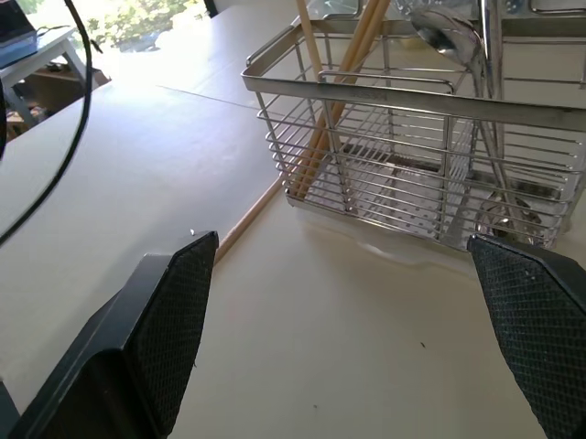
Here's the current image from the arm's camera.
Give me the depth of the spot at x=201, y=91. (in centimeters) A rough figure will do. 61 cm
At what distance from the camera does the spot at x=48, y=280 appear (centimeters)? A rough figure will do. 38 cm
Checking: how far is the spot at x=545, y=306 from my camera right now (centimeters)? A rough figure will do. 7 cm
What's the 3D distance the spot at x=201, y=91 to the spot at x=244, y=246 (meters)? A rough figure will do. 0.38 m
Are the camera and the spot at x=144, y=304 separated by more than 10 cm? No
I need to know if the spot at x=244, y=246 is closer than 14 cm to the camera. No
